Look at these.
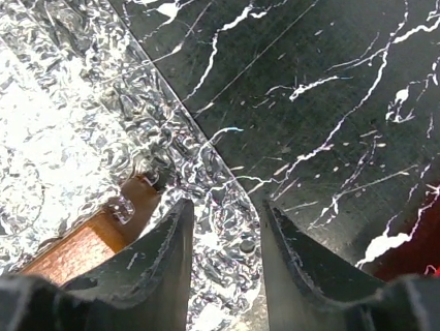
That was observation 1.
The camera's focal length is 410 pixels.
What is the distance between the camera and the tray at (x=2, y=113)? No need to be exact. The camera is 15 cm from the tray at (x=2, y=113).
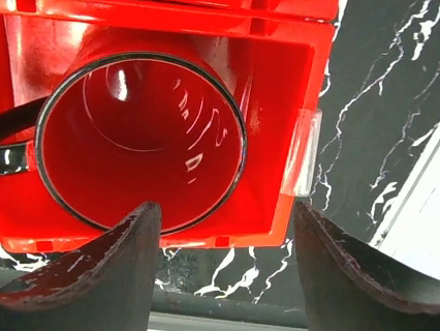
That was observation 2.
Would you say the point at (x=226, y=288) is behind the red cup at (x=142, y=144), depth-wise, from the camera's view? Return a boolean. true
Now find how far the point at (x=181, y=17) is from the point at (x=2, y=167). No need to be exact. That's roughly 10 cm.
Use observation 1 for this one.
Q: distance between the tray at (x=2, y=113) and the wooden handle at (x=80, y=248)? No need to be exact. Roughly 6 cm in a straight line.
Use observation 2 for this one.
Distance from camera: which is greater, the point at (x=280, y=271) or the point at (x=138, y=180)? The point at (x=280, y=271), I'd say.
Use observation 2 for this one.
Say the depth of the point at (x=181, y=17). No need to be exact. Depth: 16 cm.
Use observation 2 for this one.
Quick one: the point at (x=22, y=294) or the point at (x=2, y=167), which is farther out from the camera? The point at (x=2, y=167) is the more distant one.
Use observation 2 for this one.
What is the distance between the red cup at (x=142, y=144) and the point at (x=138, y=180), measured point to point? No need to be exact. approx 3 cm
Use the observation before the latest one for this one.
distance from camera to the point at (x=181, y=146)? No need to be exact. The camera is 22 cm from the point at (x=181, y=146).
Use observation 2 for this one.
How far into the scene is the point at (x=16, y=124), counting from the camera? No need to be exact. Somewhere near 19 cm.
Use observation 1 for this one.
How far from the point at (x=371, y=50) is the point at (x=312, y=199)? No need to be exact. It's about 9 cm.
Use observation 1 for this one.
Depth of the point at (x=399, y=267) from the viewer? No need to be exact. 23 cm.
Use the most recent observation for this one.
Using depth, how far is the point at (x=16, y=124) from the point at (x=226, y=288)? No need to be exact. Estimated: 22 cm.
